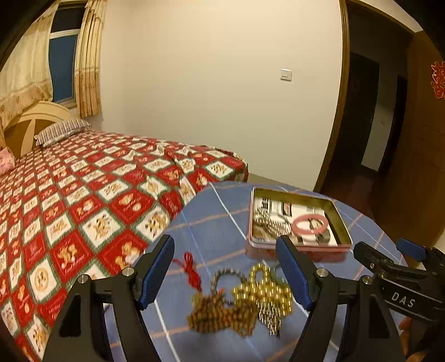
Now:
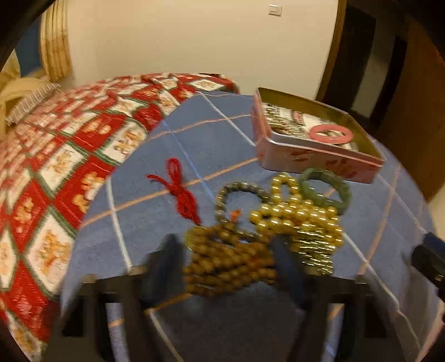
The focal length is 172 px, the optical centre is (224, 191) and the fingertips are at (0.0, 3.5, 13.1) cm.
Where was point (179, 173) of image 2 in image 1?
[191, 260]
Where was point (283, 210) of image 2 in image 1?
[251, 290]
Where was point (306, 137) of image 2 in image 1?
[286, 230]
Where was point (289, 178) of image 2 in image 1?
[264, 265]
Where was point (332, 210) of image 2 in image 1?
[287, 291]
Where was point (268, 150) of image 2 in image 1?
[250, 248]
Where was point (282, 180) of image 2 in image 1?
[258, 268]
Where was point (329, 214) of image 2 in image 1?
[284, 293]
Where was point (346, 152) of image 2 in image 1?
[311, 246]
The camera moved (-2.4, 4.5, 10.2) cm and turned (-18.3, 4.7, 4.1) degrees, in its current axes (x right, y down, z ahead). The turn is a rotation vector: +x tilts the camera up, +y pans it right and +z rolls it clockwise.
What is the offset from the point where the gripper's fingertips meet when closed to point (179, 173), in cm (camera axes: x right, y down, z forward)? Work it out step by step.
Match in image 1: (191, 260)
Lens distortion: too large to triangulate
Estimated depth ~ 15.1 cm
Right of the camera ~ -4.1 cm
Down from the camera ~ -1.7 cm
From the fingertips = (right, down, depth) - fingertips = (-4.1, -1.7, 15.1) - (0.0, 3.5, 13.1) = (-4.1, -5.2, 2.0) cm
Between the fingers? no
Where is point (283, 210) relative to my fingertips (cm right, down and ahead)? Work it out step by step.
Match in image 1: (251, 290)
Lens distortion: significant, but it mostly cancels in the depth
Corrected for the turn = (251, 290) rotated by (18.3, -4.7, -4.1) degrees = (239, 224)
Shift in x = 239 - 283 = -44 px
Pixels from centre = 239 - 224 = 15 px
Depth = (focal length * move right - pixels from centre * move ahead) / shift = (172 * (-2.4) - 15 * 10.2) / (-44) = (-412.8 - 153) / (-44) = -565.8 / (-44) = 12.9 cm
Right of the camera ~ 4.7 cm
Down from the camera ~ 1.4 cm
From the fingertips = (right, down, depth) - fingertips = (4.7, 1.4, 12.9) - (0.0, 3.5, 13.1) = (4.7, -2.1, -0.2) cm
Between the fingers? no
